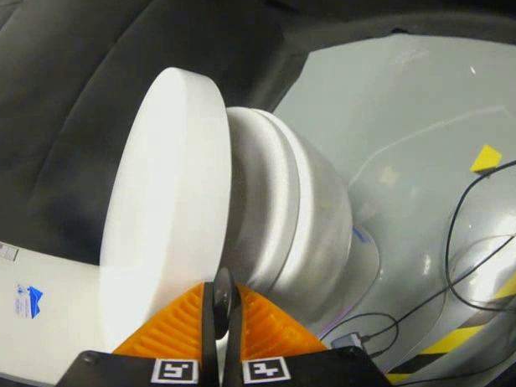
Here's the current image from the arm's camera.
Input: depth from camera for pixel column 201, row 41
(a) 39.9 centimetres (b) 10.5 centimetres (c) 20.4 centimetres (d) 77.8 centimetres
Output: d
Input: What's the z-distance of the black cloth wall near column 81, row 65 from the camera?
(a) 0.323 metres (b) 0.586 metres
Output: b
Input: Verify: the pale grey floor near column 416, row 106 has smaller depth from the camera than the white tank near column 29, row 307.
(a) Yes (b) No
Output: b
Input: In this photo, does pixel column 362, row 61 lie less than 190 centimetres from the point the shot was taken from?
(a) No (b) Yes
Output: b
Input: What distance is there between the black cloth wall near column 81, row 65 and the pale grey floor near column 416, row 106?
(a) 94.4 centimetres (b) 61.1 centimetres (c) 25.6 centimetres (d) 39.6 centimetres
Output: a
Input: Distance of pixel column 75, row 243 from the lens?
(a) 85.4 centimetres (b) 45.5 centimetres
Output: a
